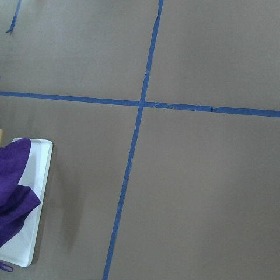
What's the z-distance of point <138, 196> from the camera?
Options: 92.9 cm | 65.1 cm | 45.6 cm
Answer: 45.6 cm
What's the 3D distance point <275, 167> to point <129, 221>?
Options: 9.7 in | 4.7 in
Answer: 9.7 in
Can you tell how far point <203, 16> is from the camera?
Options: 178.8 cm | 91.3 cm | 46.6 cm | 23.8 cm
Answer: 46.6 cm
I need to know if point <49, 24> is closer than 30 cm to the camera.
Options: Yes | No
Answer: No
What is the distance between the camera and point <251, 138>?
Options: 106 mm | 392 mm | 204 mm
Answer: 392 mm
